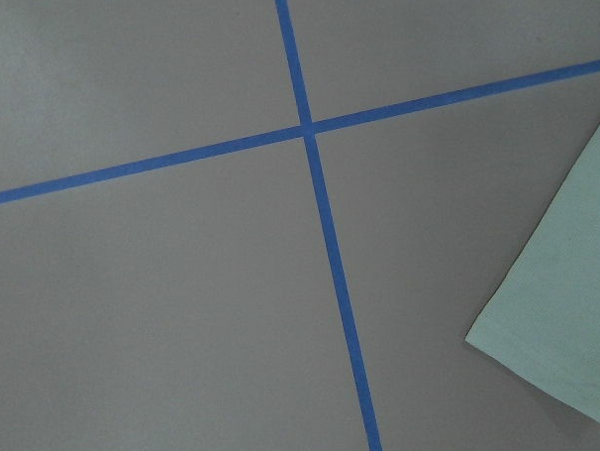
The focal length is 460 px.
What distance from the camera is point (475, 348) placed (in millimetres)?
373

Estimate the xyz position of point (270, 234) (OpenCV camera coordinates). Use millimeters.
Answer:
(-25, 7, 387)

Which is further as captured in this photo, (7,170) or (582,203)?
(7,170)

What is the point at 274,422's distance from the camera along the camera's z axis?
37.5 centimetres

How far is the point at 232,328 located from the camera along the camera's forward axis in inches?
15.05

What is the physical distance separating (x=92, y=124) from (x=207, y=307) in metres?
0.189

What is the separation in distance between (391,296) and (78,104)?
0.316 m

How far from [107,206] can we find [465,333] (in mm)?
318

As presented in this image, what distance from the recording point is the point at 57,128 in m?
0.401

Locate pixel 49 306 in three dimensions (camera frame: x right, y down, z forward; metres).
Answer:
(-0.214, 0.069, 0.390)

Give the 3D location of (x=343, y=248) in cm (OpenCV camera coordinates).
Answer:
(3.6, 1.9, 38.3)

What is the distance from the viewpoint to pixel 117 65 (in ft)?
1.323

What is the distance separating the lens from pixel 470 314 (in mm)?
375

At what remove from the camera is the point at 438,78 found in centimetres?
39.0

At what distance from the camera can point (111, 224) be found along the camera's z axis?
39.3 centimetres

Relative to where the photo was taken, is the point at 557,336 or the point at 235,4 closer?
the point at 557,336

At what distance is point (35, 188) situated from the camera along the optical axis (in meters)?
0.398

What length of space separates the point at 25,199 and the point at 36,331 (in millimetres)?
114

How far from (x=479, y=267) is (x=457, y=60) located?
17.4 cm

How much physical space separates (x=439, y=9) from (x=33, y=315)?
0.434 meters
